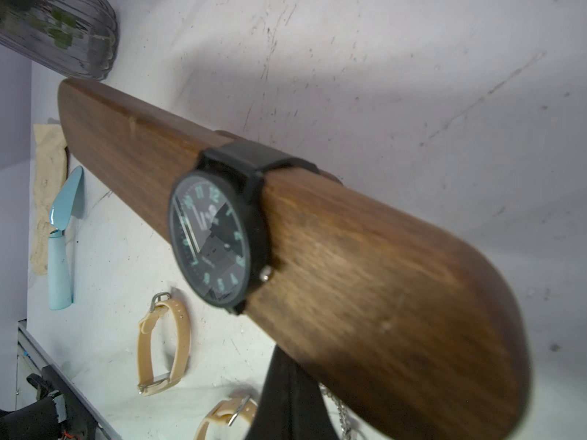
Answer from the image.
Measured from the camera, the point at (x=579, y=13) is 3.8 inches away.
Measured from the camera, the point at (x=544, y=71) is 4.0 inches away.
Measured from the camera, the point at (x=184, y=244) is 3.3 inches away.
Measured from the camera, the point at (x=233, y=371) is 7.7 inches away.
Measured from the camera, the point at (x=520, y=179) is 4.2 inches away.
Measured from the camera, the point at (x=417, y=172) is 5.0 inches away.
